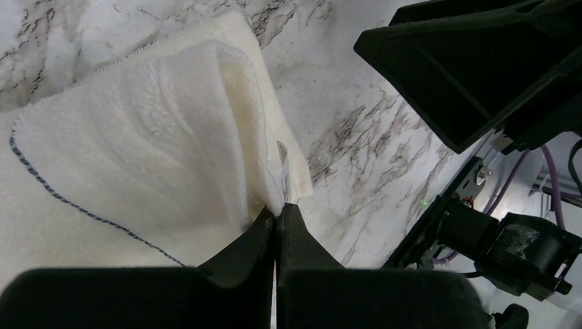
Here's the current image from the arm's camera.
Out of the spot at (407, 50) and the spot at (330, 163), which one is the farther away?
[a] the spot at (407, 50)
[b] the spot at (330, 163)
[b] the spot at (330, 163)
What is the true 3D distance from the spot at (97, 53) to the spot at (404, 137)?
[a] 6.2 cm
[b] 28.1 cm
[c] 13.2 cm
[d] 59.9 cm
[b] 28.1 cm
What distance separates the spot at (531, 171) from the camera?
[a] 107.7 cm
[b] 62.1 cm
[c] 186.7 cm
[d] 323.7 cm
[b] 62.1 cm
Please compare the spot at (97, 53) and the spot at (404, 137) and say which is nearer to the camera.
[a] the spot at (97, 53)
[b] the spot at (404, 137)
[a] the spot at (97, 53)
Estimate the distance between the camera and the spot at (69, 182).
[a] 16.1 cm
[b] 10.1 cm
[a] 16.1 cm
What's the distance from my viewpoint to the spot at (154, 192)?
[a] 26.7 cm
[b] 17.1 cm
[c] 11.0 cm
[b] 17.1 cm
